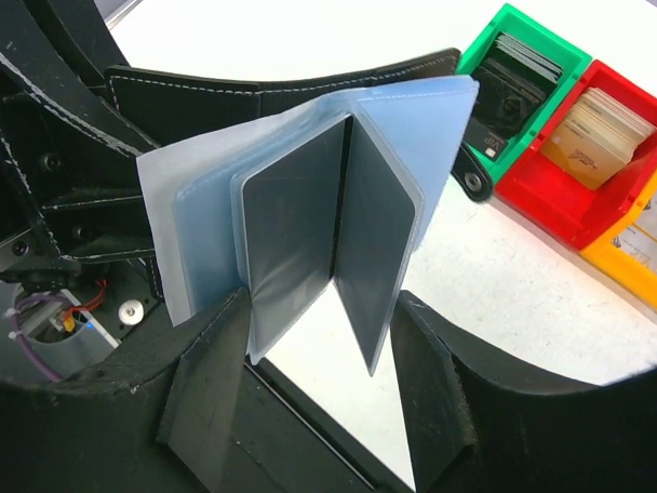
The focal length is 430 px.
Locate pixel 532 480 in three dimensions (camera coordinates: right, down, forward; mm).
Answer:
(27, 31, 55)

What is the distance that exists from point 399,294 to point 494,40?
49.5 cm

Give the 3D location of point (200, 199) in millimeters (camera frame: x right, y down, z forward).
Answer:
(-34, -13, 114)

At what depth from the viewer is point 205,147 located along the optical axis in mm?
116

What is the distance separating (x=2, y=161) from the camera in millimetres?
147

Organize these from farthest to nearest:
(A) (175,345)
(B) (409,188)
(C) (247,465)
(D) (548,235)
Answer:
1. (D) (548,235)
2. (C) (247,465)
3. (B) (409,188)
4. (A) (175,345)

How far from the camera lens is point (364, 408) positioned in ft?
1.559

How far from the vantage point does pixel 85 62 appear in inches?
5.91

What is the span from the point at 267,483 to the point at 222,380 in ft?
1.374

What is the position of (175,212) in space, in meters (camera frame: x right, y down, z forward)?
(-0.040, -0.009, 0.112)

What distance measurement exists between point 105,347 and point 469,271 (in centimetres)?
43.5

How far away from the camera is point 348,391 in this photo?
0.479m

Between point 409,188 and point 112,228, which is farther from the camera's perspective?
point 112,228

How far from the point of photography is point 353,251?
158 mm

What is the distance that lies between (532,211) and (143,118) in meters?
0.445

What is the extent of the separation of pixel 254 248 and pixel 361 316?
0.174 ft

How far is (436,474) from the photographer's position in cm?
8.8

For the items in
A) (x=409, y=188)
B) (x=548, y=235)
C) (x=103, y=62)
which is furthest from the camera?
(x=548, y=235)

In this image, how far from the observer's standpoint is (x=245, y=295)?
0.453ft

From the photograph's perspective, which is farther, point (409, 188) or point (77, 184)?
point (77, 184)

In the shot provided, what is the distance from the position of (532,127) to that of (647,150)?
0.143 metres

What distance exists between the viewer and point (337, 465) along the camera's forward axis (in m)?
0.464

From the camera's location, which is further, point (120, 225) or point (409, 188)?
point (120, 225)
